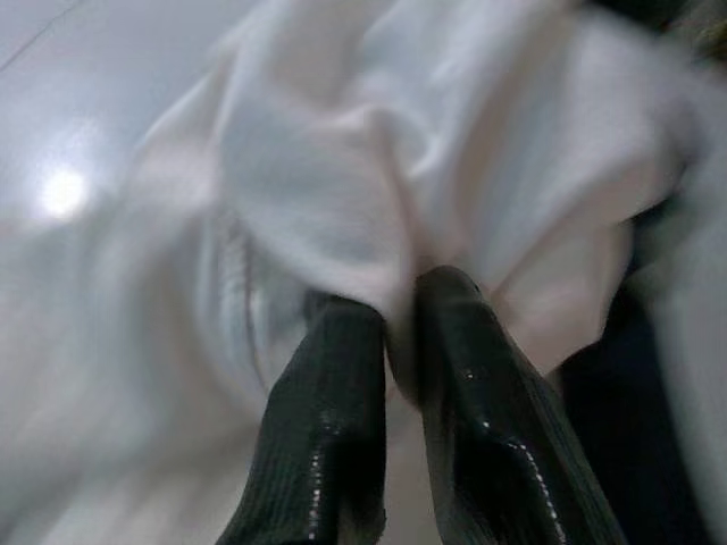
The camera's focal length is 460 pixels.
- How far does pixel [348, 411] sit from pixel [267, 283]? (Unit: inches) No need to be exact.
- 2 inches
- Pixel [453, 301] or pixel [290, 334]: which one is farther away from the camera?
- Pixel [290, 334]
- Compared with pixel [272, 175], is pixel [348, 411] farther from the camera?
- No
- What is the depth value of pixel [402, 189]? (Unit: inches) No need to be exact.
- 4 inches
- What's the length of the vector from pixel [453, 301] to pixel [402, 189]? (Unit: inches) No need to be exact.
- 1 inch
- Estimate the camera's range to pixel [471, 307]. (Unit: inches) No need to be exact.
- 3 inches
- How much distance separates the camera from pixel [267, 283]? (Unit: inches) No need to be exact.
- 4 inches
